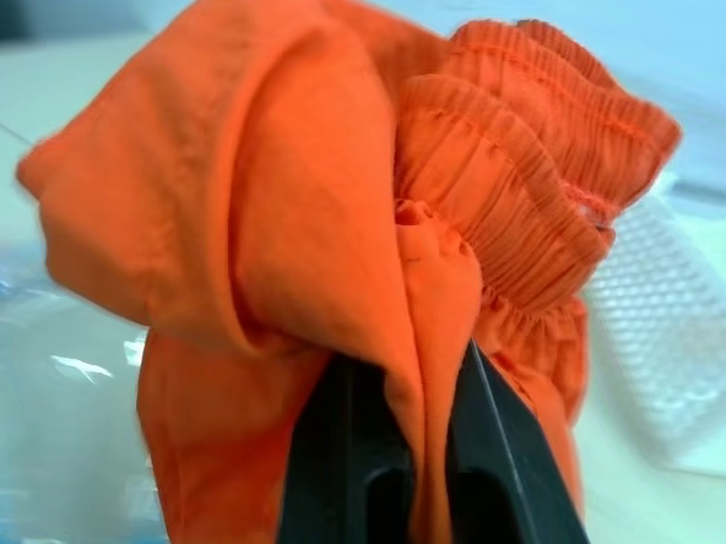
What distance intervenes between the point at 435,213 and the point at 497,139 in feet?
0.06

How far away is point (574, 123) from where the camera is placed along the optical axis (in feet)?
0.35

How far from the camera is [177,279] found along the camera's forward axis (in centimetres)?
7.1

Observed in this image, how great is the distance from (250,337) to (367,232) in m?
0.02

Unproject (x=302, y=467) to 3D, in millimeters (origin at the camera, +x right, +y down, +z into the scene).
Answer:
(-7, 24, 58)

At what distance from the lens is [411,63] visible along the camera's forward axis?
0.11 metres

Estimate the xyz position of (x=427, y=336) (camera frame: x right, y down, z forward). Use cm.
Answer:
(0.8, 0.9, 6.4)

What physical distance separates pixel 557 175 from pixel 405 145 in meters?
0.03

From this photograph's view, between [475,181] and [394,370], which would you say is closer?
[394,370]

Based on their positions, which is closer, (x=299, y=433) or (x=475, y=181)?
(x=299, y=433)

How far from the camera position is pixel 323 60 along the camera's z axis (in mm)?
79

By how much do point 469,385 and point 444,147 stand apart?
4.6cm

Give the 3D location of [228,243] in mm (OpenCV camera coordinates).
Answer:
(-19, -4, 69)

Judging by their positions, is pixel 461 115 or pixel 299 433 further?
pixel 461 115

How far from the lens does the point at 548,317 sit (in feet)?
0.36

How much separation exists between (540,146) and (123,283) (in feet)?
0.26

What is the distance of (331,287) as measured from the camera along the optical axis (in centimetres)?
6.2

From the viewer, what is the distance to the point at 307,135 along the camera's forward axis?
0.07 meters

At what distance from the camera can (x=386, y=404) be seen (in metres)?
0.06

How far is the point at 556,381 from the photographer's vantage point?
11.7 centimetres
